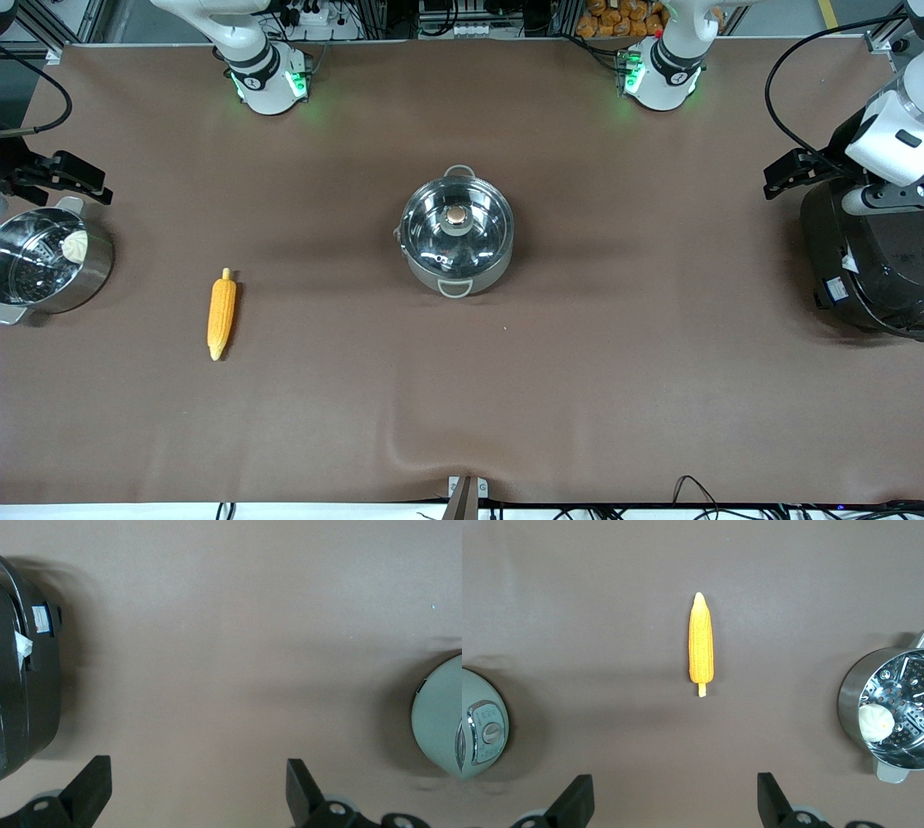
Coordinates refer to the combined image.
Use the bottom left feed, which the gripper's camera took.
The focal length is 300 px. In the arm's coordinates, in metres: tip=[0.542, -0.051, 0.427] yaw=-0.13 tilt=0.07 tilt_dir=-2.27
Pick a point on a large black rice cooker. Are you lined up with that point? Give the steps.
Large black rice cooker: at (4, 698)
Going straight down, the gripper lands at: (221, 661)
Offset right in the image ~ -0.317 m
Offset up in the image ~ -0.026 m
Image right, in the arm's axes = (cos(yaw), sin(yaw)) = (cos(-0.13), sin(-0.13)) = (0.992, -0.130)
Image up, in the arm's axes = (-sin(yaw), cos(yaw)) = (0.130, 0.992)
Move = offset right * image right + offset up * image up = -0.317 * (0.992, -0.130) + (-0.026) * (0.130, 0.992) = (-0.318, 0.015) m
Goal = tip + move = (0.542, -0.051) + (-0.318, 0.015) = (0.224, -0.036) m
Length of the move = sqrt((-0.318)**2 + 0.015**2) = 0.318 m
Lined up (within 0.02 m)? 0.318 >= 0.02, so no
